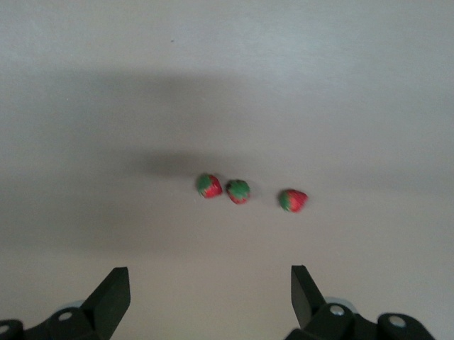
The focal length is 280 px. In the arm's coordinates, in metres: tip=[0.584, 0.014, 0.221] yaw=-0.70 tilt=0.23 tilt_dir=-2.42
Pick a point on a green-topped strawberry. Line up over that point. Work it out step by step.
Green-topped strawberry: pixel (238, 190)
Where the gripper would land: (224, 158)
Error right in the image ~ 0.019 m
Error up in the image ~ -0.041 m
Image right, in the arm's axes = (cos(yaw), sin(yaw)) = (cos(-0.70), sin(-0.70)) = (0.765, -0.644)
Image up, in the arm's axes = (-sin(yaw), cos(yaw)) = (0.644, 0.765)
Move = error right * image right + error up * image up = 0.019 * (0.765, -0.644) + (-0.041) * (0.644, 0.765) = (-0.012, -0.044) m
Goal = tip + move = (0.584, 0.014) + (-0.012, -0.044) = (0.572, -0.030) m
Distance to move = sqrt((-0.012)**2 + (-0.044)**2) = 0.046 m
Already lined up (within 0.02 m)? 0.046 >= 0.02, so no
